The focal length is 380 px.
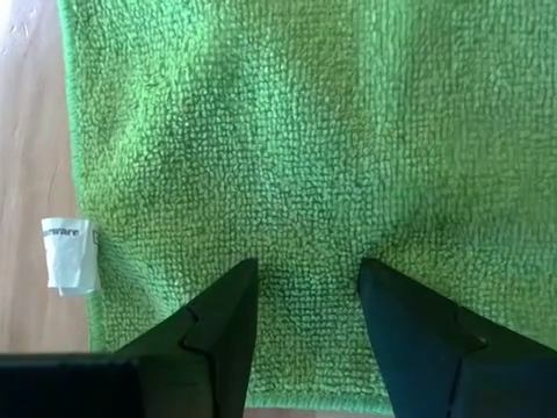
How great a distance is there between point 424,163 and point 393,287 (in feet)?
0.12

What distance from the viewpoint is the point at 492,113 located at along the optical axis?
9.8 cm

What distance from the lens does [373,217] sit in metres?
0.10

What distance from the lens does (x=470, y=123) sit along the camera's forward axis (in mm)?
98

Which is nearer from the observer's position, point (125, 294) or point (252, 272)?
point (252, 272)

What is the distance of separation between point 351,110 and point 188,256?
0.204 feet

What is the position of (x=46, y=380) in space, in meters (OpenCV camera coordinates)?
(-0.022, 0.016, 0.035)

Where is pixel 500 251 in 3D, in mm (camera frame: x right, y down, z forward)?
(60, 11, 100)

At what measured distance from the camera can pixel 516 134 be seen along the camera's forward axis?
9.7 cm

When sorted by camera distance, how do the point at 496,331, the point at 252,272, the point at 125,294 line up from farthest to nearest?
the point at 125,294 → the point at 252,272 → the point at 496,331

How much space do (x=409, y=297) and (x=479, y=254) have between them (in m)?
0.04

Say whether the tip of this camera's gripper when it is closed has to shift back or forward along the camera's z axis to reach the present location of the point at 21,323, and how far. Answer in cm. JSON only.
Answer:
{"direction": "forward", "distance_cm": 2.0}

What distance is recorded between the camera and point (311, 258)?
0.11 m

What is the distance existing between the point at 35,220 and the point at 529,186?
149 millimetres

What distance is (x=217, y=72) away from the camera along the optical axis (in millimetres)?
105

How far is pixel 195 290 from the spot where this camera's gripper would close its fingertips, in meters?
0.04

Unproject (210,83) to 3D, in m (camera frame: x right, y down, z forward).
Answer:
(-0.019, -0.035, 0.105)

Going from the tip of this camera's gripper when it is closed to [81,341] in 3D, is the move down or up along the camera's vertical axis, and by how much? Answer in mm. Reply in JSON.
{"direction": "down", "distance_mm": 24}

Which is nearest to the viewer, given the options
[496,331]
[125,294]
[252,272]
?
[496,331]

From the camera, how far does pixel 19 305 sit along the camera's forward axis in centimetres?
12.9

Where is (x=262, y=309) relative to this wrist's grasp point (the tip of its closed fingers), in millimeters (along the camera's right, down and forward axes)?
(-16, 9, 1)

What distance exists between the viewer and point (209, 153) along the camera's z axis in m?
0.11

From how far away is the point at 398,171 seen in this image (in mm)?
101

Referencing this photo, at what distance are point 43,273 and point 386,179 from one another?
4.52 inches

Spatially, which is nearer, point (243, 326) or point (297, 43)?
point (243, 326)

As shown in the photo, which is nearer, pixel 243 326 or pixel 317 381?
pixel 243 326
